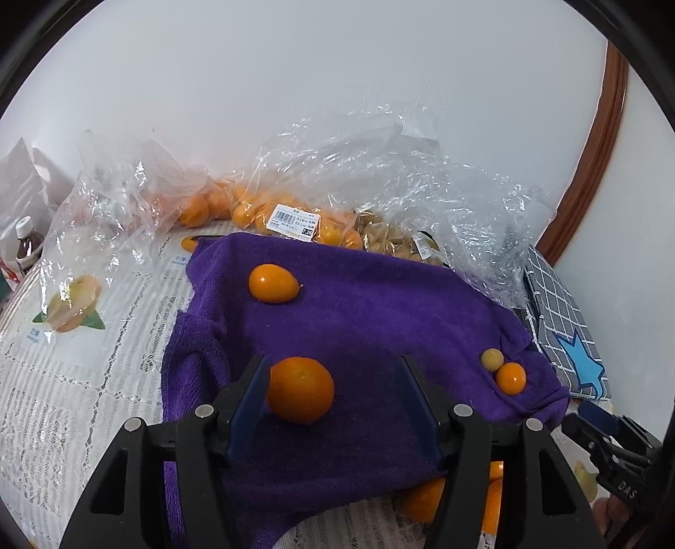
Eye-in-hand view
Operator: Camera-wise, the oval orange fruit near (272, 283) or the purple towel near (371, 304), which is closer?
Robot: That would be the oval orange fruit.
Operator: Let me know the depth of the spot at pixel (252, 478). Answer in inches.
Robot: 4.2 in.
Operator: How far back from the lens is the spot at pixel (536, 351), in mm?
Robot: Around 229 mm.
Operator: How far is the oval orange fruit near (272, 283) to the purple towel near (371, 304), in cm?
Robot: About 10.4 cm apart.
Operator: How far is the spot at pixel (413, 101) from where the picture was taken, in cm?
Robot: Maybe 30.6 cm.
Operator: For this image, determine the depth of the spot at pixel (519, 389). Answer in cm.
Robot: Its depth is about 19.0 cm.
